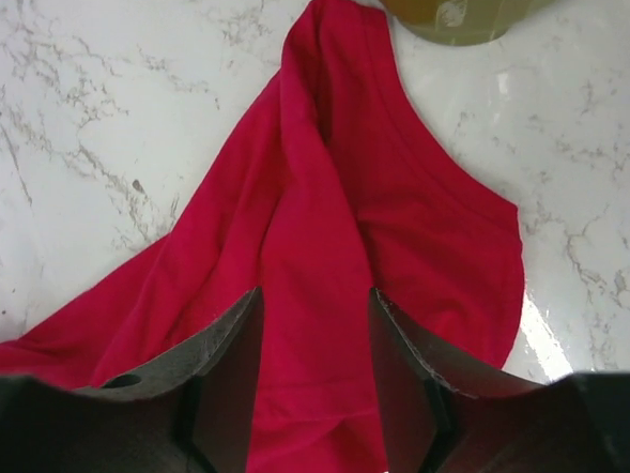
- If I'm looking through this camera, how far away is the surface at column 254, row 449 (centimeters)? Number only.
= 27
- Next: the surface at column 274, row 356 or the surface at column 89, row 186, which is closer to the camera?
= surface at column 274, row 356
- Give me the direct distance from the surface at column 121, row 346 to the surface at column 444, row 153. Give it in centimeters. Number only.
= 25
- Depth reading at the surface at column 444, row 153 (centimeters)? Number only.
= 25
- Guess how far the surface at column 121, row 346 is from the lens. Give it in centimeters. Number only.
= 28
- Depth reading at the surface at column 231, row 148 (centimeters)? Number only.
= 28
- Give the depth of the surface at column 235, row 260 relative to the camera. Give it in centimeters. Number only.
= 28
